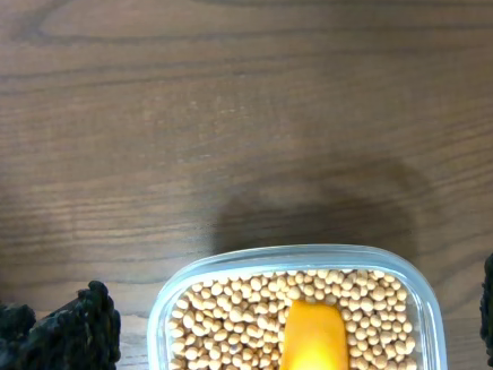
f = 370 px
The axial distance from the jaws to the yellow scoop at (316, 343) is 6.5 centimetres.
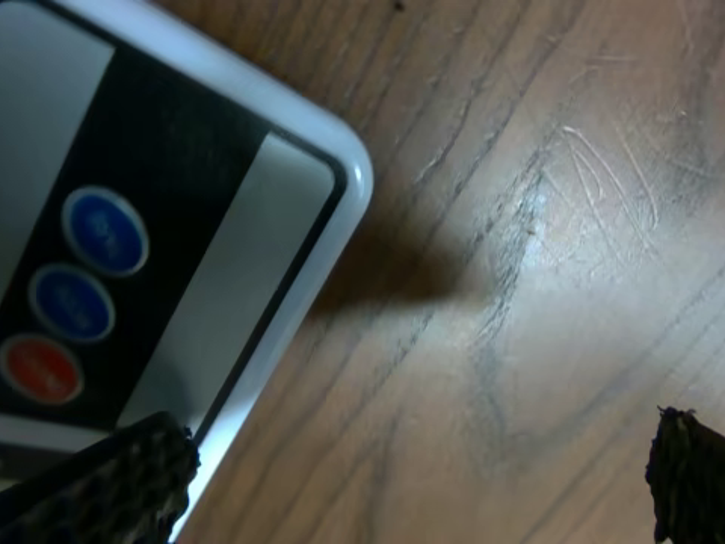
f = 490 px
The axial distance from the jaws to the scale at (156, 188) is 0.6 centimetres.
